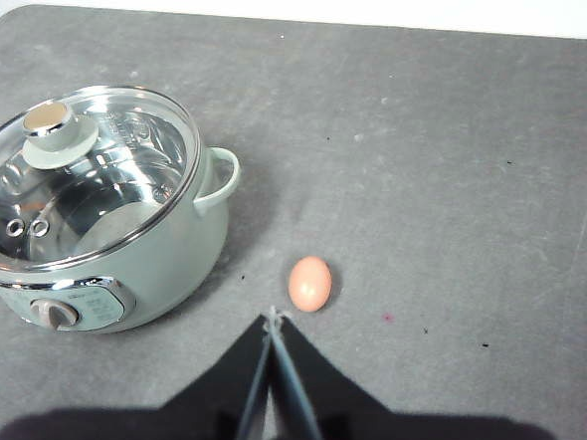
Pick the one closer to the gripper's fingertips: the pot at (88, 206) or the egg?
the egg
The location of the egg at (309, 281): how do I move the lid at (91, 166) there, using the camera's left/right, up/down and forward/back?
23.9cm right; 12.2cm down; 6.6cm back
